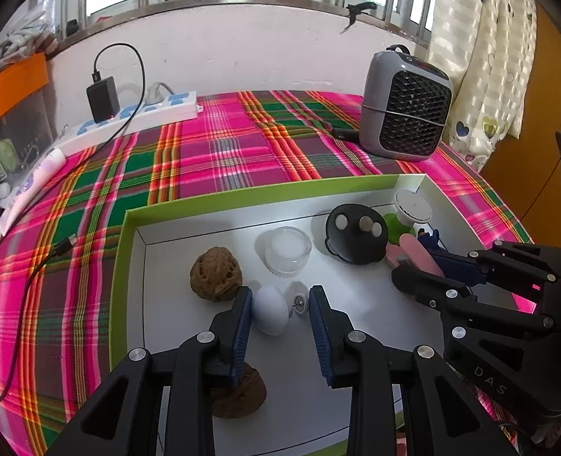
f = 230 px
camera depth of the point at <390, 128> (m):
0.215
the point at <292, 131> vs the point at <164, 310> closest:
point at <164, 310>
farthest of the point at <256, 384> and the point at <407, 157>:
point at <407, 157>
